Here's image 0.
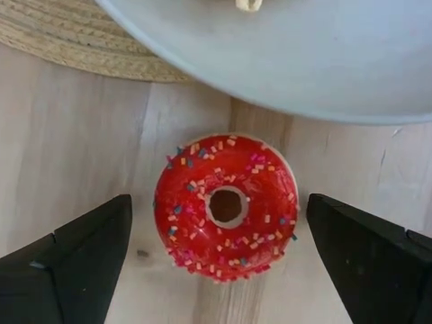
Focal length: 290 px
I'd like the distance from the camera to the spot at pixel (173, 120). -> 11.0cm
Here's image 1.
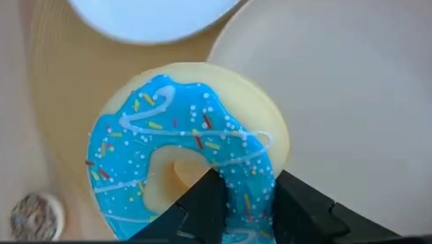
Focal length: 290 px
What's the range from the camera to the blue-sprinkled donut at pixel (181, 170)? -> 10.2cm
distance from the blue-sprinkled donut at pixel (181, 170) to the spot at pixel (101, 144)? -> 2.8cm
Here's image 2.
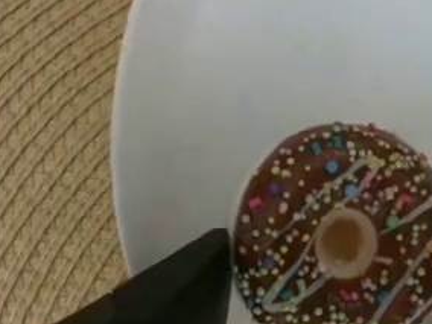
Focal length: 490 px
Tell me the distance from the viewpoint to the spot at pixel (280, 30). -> 11.7cm
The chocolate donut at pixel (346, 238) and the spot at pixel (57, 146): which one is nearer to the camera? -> The chocolate donut at pixel (346, 238)
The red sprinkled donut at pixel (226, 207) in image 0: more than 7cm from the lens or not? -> Yes
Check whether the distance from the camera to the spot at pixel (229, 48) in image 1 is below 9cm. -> No
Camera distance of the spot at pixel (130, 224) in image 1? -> 10.3cm
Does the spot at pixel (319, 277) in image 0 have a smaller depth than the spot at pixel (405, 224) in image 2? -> No
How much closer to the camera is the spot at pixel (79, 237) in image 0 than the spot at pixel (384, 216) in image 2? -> 2.2cm
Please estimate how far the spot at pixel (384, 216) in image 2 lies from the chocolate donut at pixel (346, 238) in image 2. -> 0.8cm
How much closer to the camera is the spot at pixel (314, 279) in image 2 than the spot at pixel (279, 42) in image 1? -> 12.5cm
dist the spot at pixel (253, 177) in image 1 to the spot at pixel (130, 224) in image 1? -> 4.9cm
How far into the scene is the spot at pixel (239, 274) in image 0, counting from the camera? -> 9.4cm
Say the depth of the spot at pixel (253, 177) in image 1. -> 8.8cm
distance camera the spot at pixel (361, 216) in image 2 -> 9.2cm
